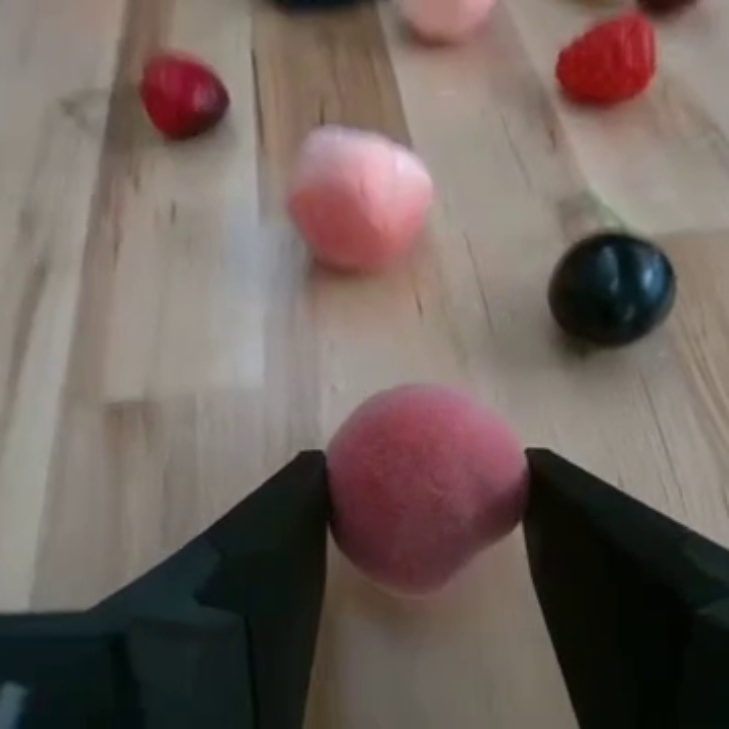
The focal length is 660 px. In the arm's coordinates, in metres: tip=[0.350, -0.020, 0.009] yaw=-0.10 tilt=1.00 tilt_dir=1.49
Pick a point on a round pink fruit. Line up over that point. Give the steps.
Round pink fruit: at (424, 482)
Where the gripper would land: (434, 476)
Offset right in the picture ≈ -0.002 m
Offset up in the picture ≈ -0.006 m
Picture right, in the arm's axes = (cos(yaw), sin(yaw)) = (cos(-0.10), sin(-0.10)) = (0.995, -0.100)
Picture up, in the arm's axes = (-sin(yaw), cos(yaw)) = (0.100, 0.995)
Move = offset right × picture right + offset up × picture up = -0.002 × (0.995, -0.100) + (-0.006) × (0.100, 0.995) = (-0.003, -0.006) m
Target = tip + move = (0.350, -0.020) + (-0.003, -0.006) = (0.347, -0.026) m
Distance to move = √((-0.003)² + (-0.006)²) = 0.007 m
Lined up before moving (within 0.02 m)? 0.007 < 0.02, so yes
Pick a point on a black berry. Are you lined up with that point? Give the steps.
Black berry: at (612, 286)
Where the gripper would land: (434, 476)
Offset right in the picture ≈ 0.038 m
Offset up in the picture ≈ 0.041 m
Picture right, in the arm's axes = (cos(yaw), sin(yaw)) = (cos(-0.10), sin(-0.10)) = (0.995, -0.100)
Picture up, in the arm's axes = (-sin(yaw), cos(yaw)) = (0.100, 0.995)
Move = offset right × picture right + offset up × picture up = 0.038 × (0.995, -0.100) + 0.041 × (0.100, 0.995) = (0.042, 0.037) m
Target = tip + move = (0.350, -0.020) + (0.042, 0.037) = (0.392, 0.017) m
Distance to move = √(0.042² + 0.037²) = 0.056 m
Lined up (within 0.02 m)? 0.056 ≥ 0.02, so no
